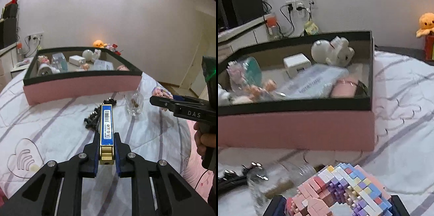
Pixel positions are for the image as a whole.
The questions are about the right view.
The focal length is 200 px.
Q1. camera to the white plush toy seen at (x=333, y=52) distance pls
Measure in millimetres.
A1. 323 mm.

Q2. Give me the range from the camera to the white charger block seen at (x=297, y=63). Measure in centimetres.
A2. 33.4 cm.

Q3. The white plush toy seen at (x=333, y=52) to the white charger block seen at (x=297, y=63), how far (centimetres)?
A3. 6.2 cm.

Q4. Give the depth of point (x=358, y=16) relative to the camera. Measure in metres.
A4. 1.300 m.

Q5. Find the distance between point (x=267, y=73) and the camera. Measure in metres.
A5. 0.384 m.

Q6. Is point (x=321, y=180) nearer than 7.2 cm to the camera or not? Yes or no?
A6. No.

